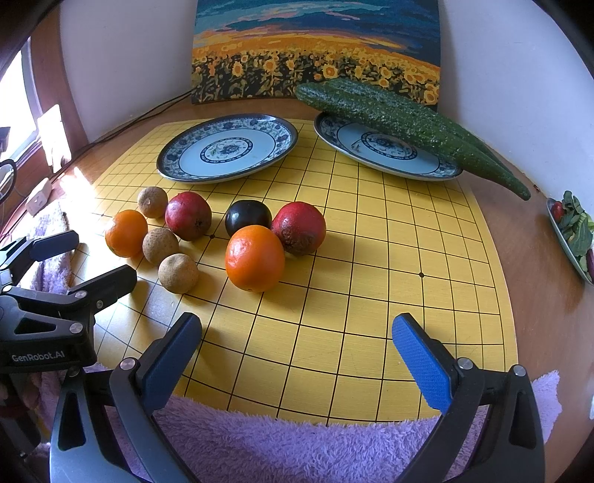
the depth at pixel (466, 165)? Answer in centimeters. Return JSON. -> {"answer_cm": 16.5}
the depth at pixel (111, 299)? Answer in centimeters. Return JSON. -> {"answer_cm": 9.4}
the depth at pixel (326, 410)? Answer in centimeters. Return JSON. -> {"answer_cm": 8.6}
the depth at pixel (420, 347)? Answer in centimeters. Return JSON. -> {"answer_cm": 7.5}
